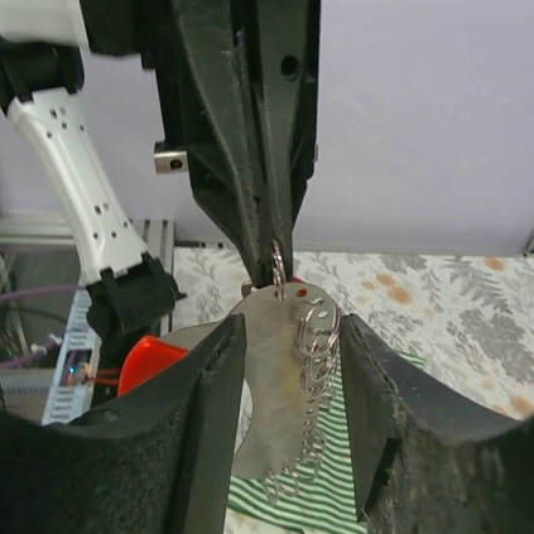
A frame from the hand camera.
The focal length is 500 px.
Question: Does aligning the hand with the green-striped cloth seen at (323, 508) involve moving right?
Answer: Yep

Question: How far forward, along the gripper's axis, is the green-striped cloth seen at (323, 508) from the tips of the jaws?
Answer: 0.05 meters

